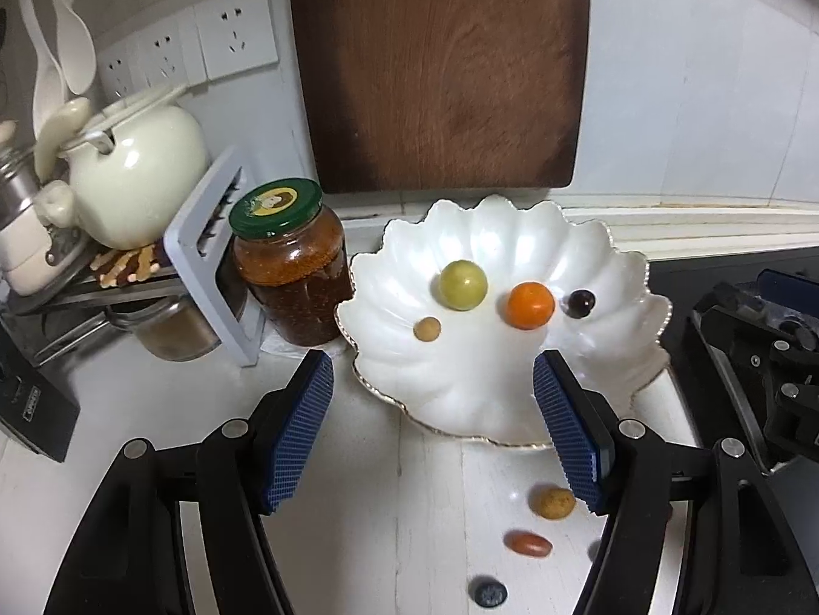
(1) In a mirrored copy of this image, which would be further right, the cream teapot or the red fruit seen at (x=528, y=542)?
Solution: the cream teapot
(2) Stitching this image onto the left end of a panorama, would the cream teapot sit nearer the stitch line than the far edge?
Solution: no
(3) Someone behind the camera has a finger on the green-lidded jar. Should I tell them to slide it left or right to reach the dark berry?
Solution: right
(4) Which side of the green-lidded jar needs a block so the green fruit seen at (x=463, y=285) can't slide sideways into it, right or left, from the camera's view?
Solution: right
(5) Would it be wrong to call the green fruit seen at (x=463, y=285) the smaller one compared with the green-lidded jar?
Solution: no
